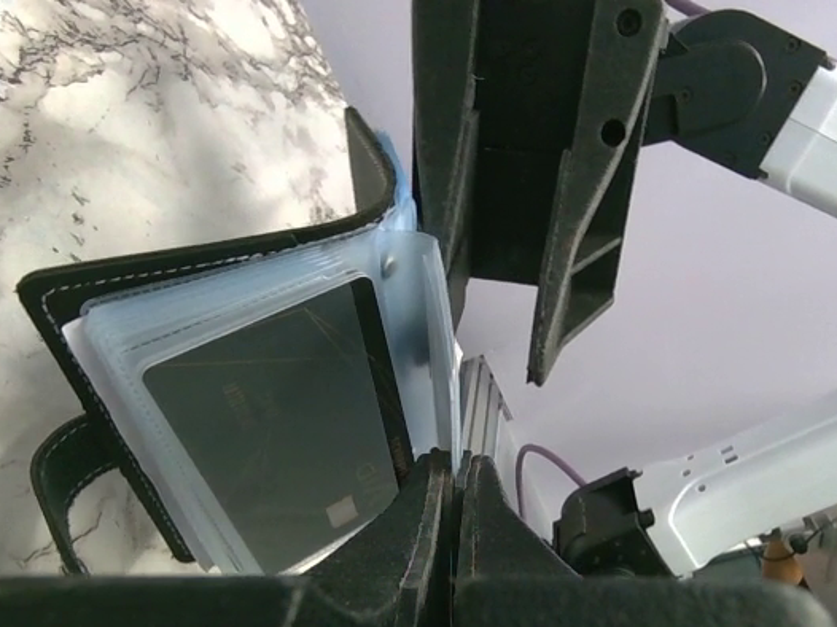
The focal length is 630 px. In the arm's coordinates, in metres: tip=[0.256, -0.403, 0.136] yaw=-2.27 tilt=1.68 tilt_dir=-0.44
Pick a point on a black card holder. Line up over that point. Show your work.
Black card holder: pixel (80, 462)
Where the gripper would land: (214, 549)
Offset right in the image ~ -0.026 m
Offset up in the image ~ 0.026 m
Image right, in the arm's axes = (cos(yaw), sin(yaw)) = (cos(-2.27), sin(-2.27)) = (-0.644, -0.765)
Image up, in the arm's axes = (-sin(yaw), cos(yaw)) = (0.765, -0.644)
Move = offset right * image right + offset up * image up = -0.026 * (-0.644, -0.765) + 0.026 * (0.765, -0.644) = (0.037, 0.003) m
Goal = tip + move = (0.256, -0.403) + (0.037, 0.003) = (0.293, -0.400) m
Distance to move = sqrt(0.037**2 + 0.003**2) = 0.037 m
Lined up before moving (within 0.02 m)? 0.037 >= 0.02, so no
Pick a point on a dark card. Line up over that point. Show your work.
Dark card: pixel (285, 414)
Where the gripper would land: (214, 549)
Offset right in the image ~ -0.021 m (measured parallel to the ground, though from here the point appears right of the landing spot)
Offset up in the image ~ 0.019 m
Image right, in the arm's axes = (cos(yaw), sin(yaw)) = (cos(-2.27), sin(-2.27)) = (-0.644, -0.765)
Image up, in the arm's axes = (-sin(yaw), cos(yaw)) = (0.765, -0.644)
Move = offset right * image right + offset up * image up = -0.021 * (-0.644, -0.765) + 0.019 * (0.765, -0.644) = (0.028, 0.004) m
Goal = tip + move = (0.256, -0.403) + (0.028, 0.004) = (0.284, -0.399) m
Distance to move = sqrt(0.028**2 + 0.004**2) = 0.028 m
Lined up before moving (within 0.02 m)? 0.028 >= 0.02, so no
